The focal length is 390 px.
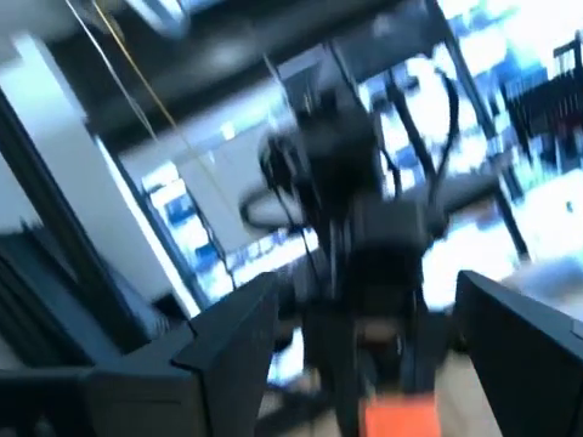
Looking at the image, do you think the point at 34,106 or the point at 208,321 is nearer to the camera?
the point at 208,321

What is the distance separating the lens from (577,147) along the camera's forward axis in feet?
9.26

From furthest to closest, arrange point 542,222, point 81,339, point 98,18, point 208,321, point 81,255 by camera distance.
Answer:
point 98,18, point 542,222, point 81,339, point 81,255, point 208,321

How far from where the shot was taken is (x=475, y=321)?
0.291 feet

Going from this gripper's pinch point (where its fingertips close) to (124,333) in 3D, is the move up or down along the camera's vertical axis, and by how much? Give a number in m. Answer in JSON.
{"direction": "down", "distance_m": 0.164}

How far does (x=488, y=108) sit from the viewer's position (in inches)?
121.86

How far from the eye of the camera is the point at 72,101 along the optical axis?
3472 millimetres

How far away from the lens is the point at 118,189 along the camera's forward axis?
3.52m

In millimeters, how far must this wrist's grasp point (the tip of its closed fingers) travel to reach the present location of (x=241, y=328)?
44

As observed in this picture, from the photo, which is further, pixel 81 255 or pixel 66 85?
pixel 66 85

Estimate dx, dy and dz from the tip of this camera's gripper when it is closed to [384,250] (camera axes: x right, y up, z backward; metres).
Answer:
(0.033, 0.000, -0.124)

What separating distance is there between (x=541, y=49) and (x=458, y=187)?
264.9 centimetres

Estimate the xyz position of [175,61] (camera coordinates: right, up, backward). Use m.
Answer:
(-0.963, 1.322, -3.434)

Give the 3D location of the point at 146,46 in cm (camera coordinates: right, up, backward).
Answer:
(-119.6, 143.1, -342.2)

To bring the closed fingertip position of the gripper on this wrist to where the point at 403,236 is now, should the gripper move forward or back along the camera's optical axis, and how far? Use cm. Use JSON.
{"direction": "forward", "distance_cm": 12.0}

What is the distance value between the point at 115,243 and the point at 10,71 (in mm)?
1555

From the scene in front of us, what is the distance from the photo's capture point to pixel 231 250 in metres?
3.60

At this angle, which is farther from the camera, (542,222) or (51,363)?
(542,222)

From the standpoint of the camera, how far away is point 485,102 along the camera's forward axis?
3092 millimetres

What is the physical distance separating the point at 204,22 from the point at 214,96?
0.60 meters

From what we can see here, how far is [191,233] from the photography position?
3628 mm

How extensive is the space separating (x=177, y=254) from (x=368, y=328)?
11.773 feet

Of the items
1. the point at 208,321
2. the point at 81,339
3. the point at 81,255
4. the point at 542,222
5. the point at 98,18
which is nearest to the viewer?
the point at 208,321

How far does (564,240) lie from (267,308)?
325.1 centimetres

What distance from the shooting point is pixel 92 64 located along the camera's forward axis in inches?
137.00

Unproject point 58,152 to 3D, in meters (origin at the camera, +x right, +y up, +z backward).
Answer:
(-1.865, 0.534, -3.390)

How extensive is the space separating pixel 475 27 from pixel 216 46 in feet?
7.01
